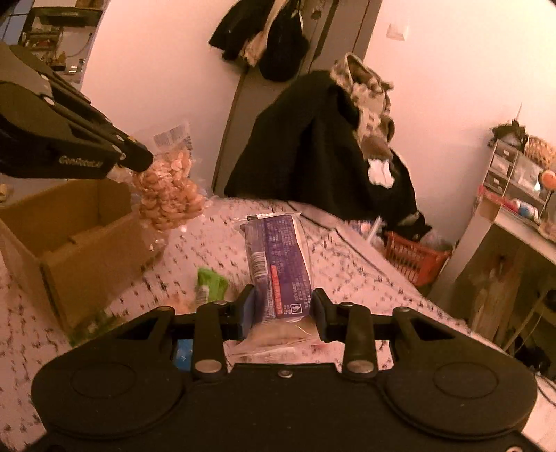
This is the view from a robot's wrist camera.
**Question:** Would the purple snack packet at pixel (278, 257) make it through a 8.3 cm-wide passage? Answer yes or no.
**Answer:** Yes

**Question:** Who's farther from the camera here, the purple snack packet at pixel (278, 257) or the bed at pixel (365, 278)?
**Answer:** The bed

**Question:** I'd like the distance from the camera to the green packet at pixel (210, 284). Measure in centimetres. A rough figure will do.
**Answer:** Around 31 cm

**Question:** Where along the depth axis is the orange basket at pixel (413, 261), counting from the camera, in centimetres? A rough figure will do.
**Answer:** Around 49 cm

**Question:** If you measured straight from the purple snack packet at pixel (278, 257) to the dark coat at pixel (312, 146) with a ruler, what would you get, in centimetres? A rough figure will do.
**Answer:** Around 45 cm

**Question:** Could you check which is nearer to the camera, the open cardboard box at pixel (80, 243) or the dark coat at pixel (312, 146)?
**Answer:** The open cardboard box

